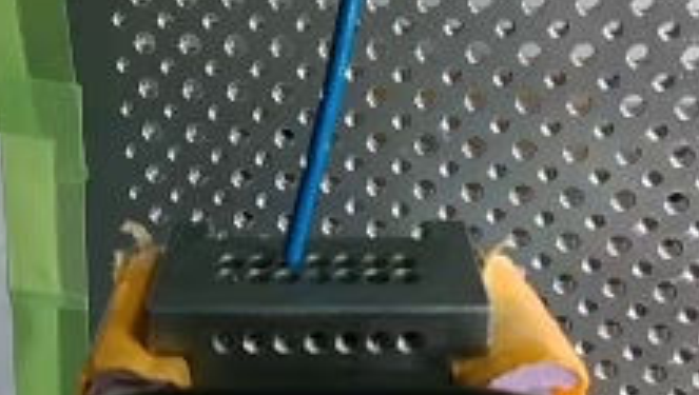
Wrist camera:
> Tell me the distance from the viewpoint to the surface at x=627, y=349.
425 mm
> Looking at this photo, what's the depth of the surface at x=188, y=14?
392 mm
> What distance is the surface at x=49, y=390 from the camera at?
482 mm
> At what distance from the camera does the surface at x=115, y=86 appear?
410 mm
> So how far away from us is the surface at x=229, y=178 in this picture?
419 mm
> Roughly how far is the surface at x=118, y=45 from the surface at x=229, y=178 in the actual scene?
75 mm
